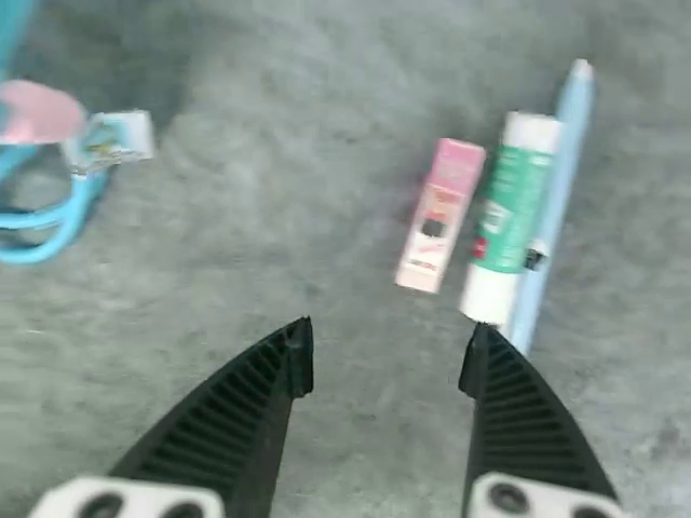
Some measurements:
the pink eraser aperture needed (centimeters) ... 1.9
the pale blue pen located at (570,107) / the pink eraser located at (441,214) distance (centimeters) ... 6.4
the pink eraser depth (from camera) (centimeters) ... 18.8
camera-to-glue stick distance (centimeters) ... 18.7
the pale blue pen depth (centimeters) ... 18.8
